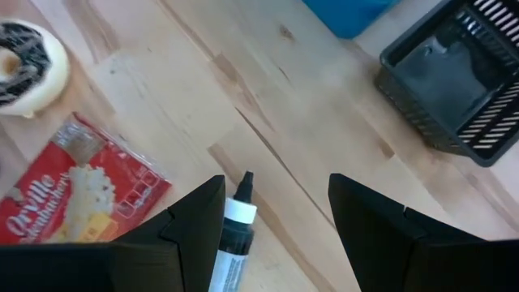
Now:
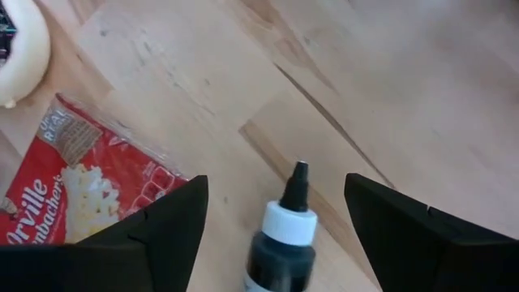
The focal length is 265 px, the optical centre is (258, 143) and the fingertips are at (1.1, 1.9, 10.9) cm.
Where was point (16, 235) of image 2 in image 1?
[18, 219]
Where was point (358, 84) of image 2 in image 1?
[287, 127]
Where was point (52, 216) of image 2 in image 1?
[54, 204]
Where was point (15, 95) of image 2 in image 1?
[34, 109]
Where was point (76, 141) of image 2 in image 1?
[86, 147]
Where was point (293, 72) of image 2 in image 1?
[248, 115]
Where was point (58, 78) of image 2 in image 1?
[71, 101]
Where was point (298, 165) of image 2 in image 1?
[247, 173]
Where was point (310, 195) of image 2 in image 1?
[253, 195]
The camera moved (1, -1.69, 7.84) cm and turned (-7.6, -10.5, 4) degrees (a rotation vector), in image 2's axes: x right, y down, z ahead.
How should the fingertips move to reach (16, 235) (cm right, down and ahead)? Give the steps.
In image 1: (18, 219)
Lens distortion: small
Without the rotation = (18, 219) rotated by (7.6, 10.5, -4) degrees = (103, 187)
Parallax in x = 103 - 16 = 87 px
Pixels from centre = 103 - 258 = -155 px
Depth = (focal length × move right - pixels from centre × move ahead) / parallax = (265 × 1 - (-155) × 7.84) / 87 = (265 - (-1215.2)) / 87 = 1480.2 / 87 = 17.0 cm
Right of the camera ≈ -15.8 cm
Down from the camera ≈ 6.0 cm
Offset = (right, down, depth) - fingertips = (-15.8, 6.0, 17.0) - (1.1, 1.9, 10.9) = (-16.9, 4.1, 6.1) cm
Between the fingers? no
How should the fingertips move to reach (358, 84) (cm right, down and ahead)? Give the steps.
In image 1: (287, 127)
Lens distortion: small
Without the rotation = (287, 127) rotated by (7.6, 10.5, -4) degrees = (336, 86)
Parallax in x = 336 - 358 = -22 px
Pixels from centre = 336 - 258 = 78 px
Depth = (focal length × move right - pixels from centre × move ahead) / parallax = (265 × 1 - 78 × 7.84) / (-22) = (265 - 611.52) / (-22) = -346.52 / (-22) = 15.8 cm
Right of the camera = (x - centre x) × depth / focal length = (358 - 258) × 15.8 / 265 = 6.0 cm
Down from the camera = (y - centre y) × depth / focal length = (84 - 143) × 15.8 / 265 = -3.5 cm
Offset = (right, down, depth) - fingertips = (6.0, -3.5, 15.8) - (1.1, 1.9, 10.9) = (4.9, -5.4, 4.9) cm
Between the fingers? no
